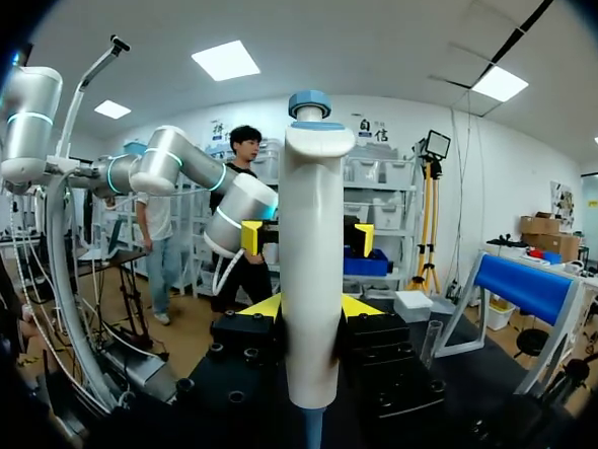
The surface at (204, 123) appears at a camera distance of 273 centimeters.
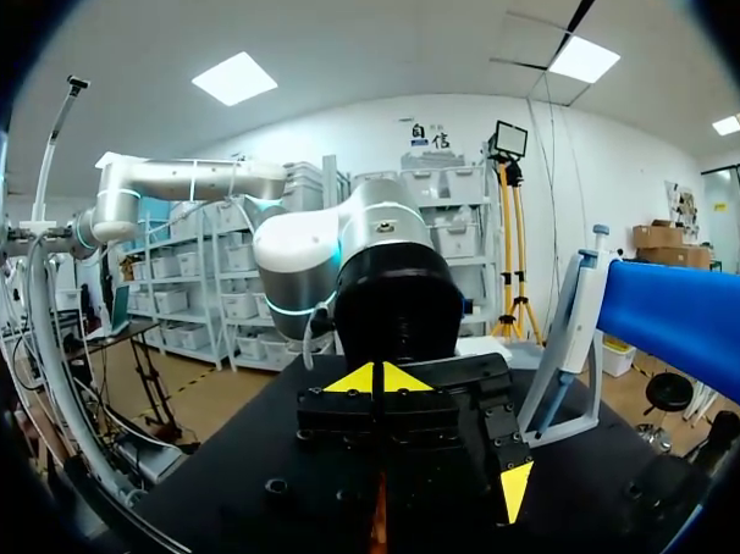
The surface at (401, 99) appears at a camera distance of 214 centimeters.
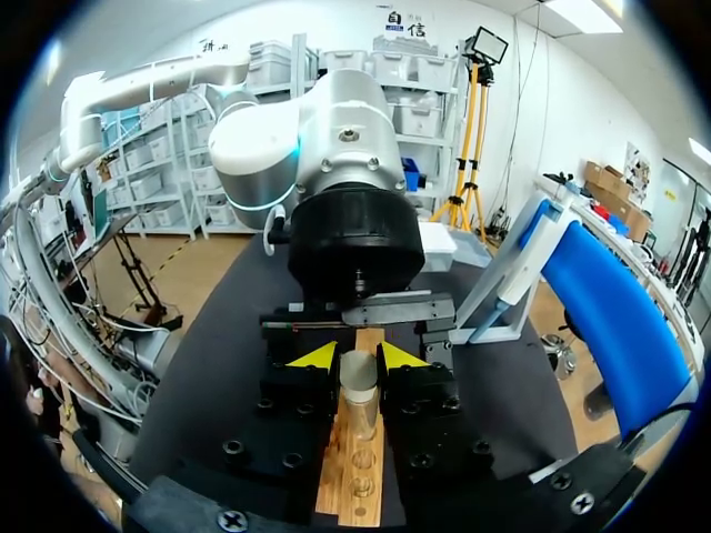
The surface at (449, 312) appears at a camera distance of 14 centimeters.
